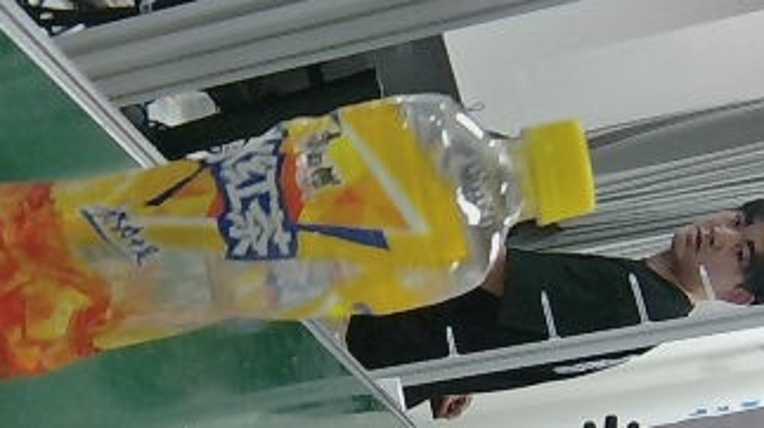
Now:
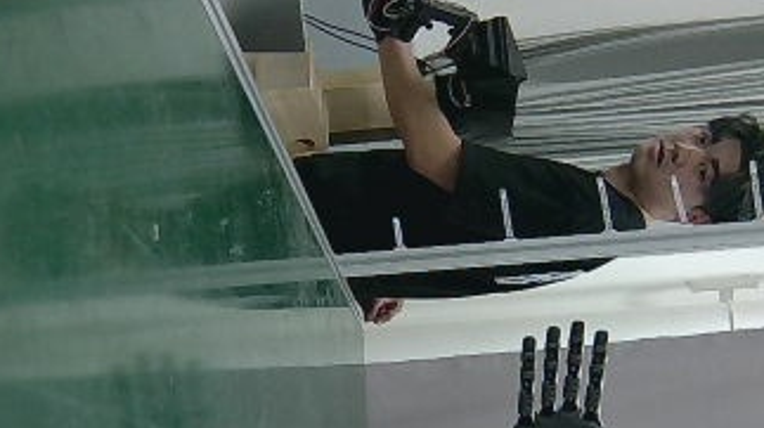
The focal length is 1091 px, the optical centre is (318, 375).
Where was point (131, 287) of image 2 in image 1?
out of view
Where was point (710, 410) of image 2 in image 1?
out of view
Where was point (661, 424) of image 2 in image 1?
out of view
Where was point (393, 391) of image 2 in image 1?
out of view
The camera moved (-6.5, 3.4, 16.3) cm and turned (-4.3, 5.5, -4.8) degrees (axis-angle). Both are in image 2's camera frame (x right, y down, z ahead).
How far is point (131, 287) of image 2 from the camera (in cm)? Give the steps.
Same point in image 1: out of view, so can't triangulate
Depth by eye ≈ 38.3 cm
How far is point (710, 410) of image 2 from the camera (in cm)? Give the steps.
Same point in image 1: out of view, so can't triangulate
Depth by eye ≈ 160.3 cm
